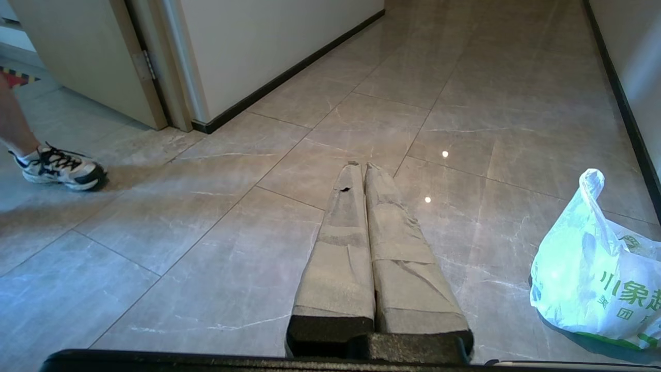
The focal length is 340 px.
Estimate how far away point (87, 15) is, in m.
1.204
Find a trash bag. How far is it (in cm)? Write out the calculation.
Pixel: (594, 274)
Edge pixels: (595, 169), (595, 338)
Apparent size = 338 - 169 = 169 px
True size ≈ 36.4 cm
Depth = focal length · true size / apparent size = 340 · 36.4 / 169 = 73.2 cm
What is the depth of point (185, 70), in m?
1.238
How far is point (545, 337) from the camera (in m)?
0.767
